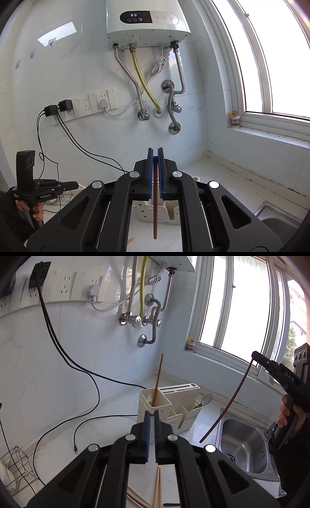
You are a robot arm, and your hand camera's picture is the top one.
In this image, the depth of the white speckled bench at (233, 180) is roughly 0.412 meters.
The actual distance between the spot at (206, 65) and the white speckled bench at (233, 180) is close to 0.587 meters.
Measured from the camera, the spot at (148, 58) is 0.505 meters away.
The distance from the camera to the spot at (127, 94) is 0.503 meters.
